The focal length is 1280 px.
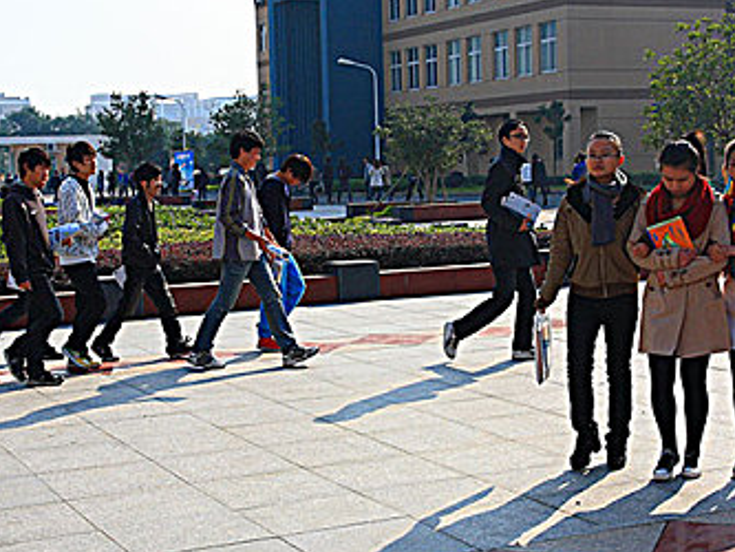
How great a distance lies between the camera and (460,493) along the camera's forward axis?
637 centimetres

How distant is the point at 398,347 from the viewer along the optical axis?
1129 centimetres

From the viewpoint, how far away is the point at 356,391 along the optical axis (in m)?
9.15

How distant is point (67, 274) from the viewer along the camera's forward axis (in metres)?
9.97

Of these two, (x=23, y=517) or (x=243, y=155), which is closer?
(x=23, y=517)

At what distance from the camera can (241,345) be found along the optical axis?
38.8ft

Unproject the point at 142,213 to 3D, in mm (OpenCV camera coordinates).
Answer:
(-1866, -521, 10537)

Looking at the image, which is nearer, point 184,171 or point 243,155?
point 243,155

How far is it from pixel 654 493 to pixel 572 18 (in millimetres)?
49152

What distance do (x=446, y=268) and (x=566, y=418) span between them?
25.9 feet

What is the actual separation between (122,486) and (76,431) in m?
1.49

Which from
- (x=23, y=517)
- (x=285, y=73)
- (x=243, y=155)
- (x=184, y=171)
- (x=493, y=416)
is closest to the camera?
(x=23, y=517)

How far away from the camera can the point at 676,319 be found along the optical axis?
251 inches

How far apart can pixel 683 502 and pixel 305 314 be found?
26.8ft

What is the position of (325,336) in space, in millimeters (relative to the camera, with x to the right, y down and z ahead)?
(-401, 578, 12174)

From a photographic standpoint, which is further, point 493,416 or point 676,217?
point 493,416

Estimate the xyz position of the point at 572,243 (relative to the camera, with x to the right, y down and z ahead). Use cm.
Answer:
(109, -17, 686)

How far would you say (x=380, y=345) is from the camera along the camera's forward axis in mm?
11464

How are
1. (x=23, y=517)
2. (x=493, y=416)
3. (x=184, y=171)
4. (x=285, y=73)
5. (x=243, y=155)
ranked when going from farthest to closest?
(x=285, y=73), (x=184, y=171), (x=243, y=155), (x=493, y=416), (x=23, y=517)

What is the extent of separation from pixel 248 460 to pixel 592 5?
162 feet

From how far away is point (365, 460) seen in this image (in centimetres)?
710

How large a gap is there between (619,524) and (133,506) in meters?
2.32

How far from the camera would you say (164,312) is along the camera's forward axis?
10708 millimetres
